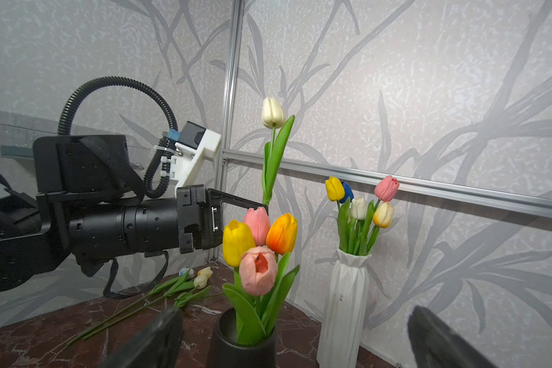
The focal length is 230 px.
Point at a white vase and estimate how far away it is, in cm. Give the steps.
Pixel: (343, 315)
Edge pixels: (323, 312), (363, 319)
Size in pixels = √((363 - 323)² + (319 - 312)²) = 41 px
Real size ≈ 7.8 cm
Depth = focal length × real size / size in pixels = 230 × 7.8 / 41 = 43.8 cm
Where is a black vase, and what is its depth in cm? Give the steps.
Pixel: (241, 366)
Edge pixels: (209, 348), (275, 349)
Size in pixels = √((275 - 209)² + (349 - 348)²) = 66 px
Real size ≈ 6.8 cm
Depth = focal length × real size / size in pixels = 230 × 6.8 / 66 = 23.7 cm
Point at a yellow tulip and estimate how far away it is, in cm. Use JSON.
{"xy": [238, 242], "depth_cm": 25.5}
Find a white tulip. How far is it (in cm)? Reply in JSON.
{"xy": [271, 120], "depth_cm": 32.0}
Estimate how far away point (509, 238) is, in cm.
44.5
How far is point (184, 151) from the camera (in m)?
0.28
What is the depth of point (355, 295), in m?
0.45
